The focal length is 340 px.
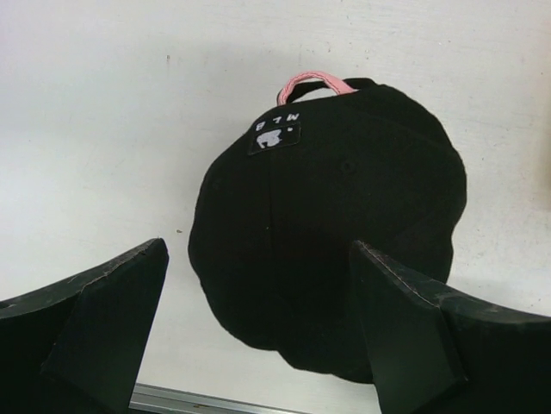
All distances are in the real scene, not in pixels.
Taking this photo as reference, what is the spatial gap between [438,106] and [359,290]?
321mm

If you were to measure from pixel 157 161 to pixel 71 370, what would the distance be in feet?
1.144

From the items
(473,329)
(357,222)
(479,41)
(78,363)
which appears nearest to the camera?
(473,329)

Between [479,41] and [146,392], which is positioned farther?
[146,392]

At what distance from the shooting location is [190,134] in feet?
1.307

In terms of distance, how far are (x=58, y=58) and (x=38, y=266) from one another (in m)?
0.260

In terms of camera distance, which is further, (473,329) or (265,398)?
(265,398)

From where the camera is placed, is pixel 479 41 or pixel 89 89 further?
pixel 89 89

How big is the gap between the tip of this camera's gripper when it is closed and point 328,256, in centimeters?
4.3

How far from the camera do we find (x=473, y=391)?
0.207 feet

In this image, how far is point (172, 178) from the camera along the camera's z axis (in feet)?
1.330

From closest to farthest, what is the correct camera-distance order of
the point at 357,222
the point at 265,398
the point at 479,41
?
the point at 357,222
the point at 479,41
the point at 265,398

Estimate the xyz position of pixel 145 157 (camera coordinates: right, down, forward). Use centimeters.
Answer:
(-14.8, -6.3, 40.5)

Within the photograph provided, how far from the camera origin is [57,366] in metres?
0.076

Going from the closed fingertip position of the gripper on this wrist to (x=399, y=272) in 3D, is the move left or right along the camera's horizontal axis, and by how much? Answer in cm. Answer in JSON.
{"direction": "right", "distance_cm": 4.5}

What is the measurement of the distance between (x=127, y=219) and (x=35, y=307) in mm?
362

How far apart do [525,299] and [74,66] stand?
60.2 centimetres

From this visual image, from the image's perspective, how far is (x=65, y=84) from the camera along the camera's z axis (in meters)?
0.402

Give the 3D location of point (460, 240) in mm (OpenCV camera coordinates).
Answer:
(223, 35, 392)

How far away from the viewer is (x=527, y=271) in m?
0.391

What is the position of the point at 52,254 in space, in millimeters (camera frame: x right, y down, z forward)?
(-277, 56, 427)

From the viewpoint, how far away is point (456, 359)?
0.211 ft

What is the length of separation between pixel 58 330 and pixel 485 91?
0.443 metres

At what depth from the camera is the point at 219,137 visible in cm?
39.6

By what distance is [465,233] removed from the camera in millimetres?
391

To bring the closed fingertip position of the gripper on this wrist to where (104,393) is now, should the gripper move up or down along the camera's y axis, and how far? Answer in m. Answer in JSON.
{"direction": "down", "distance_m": 0.036}

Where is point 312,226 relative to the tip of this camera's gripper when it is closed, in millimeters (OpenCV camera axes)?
(27, -9, 22)
